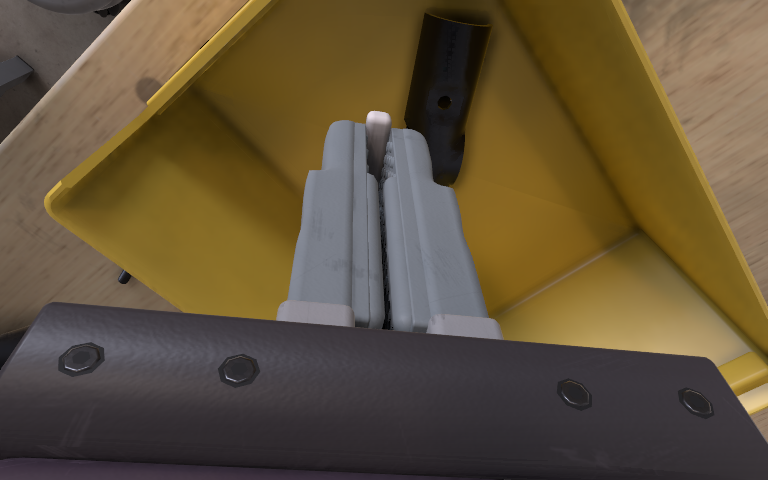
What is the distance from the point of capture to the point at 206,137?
228 millimetres

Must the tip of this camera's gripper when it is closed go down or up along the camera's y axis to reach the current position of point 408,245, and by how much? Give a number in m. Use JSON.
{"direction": "down", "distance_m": 0.023}

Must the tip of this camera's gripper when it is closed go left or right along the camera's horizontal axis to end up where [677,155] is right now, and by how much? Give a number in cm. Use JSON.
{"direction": "right", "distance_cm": 8.8}

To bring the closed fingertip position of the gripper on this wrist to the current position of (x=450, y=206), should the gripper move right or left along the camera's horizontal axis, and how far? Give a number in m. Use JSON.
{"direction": "right", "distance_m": 0.019}

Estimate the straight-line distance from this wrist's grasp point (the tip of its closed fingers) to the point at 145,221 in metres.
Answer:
0.078

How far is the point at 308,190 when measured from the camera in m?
0.111

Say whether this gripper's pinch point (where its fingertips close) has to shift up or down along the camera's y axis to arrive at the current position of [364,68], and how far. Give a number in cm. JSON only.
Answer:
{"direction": "up", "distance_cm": 6.0}

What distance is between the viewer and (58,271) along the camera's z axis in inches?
11.71

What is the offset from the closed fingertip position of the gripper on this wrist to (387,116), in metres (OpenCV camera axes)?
(0.005, -0.013, -0.010)

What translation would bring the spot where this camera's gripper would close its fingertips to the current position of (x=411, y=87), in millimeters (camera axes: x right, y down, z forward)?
(17, -52, 92)

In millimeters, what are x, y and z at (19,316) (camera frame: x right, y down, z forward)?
(-228, 48, 314)

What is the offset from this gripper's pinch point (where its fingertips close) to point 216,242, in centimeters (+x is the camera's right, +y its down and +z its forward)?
(-6.0, 2.3, 3.8)

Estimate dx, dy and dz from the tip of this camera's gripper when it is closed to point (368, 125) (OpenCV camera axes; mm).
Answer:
(0, -10, -11)

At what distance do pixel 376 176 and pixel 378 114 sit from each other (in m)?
0.018

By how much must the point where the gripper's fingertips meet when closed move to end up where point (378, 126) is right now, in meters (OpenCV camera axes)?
(0.002, -0.010, -0.012)

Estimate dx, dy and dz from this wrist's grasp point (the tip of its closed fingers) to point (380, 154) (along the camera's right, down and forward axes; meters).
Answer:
(0.003, -0.003, -0.007)

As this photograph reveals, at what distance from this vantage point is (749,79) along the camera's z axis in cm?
25.7

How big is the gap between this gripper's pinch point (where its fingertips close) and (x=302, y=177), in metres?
0.124
